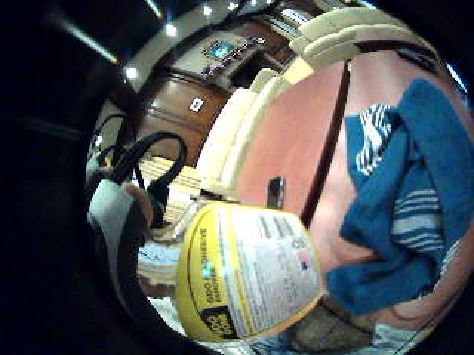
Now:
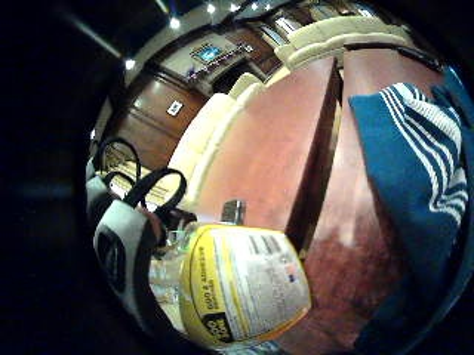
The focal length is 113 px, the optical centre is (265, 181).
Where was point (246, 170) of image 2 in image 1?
[283, 159]
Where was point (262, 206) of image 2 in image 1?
[297, 178]
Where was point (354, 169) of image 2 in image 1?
[341, 157]
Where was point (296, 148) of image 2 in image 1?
[315, 145]
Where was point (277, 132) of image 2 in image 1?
[303, 133]
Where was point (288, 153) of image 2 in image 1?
[310, 148]
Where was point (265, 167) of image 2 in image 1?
[297, 157]
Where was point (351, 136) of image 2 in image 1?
[343, 140]
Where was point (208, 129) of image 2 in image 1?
[235, 123]
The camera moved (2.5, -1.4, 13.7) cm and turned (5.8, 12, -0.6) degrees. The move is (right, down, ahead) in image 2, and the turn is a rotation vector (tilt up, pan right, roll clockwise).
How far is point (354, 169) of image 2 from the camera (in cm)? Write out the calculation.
Same point in image 1: (341, 157)
Lens distortion: too large to triangulate
Depth by eye ≈ 8.6 cm
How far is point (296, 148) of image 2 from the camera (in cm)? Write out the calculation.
Same point in image 1: (315, 145)
Lens distortion: too large to triangulate
Depth by eye ≈ 15.8 cm
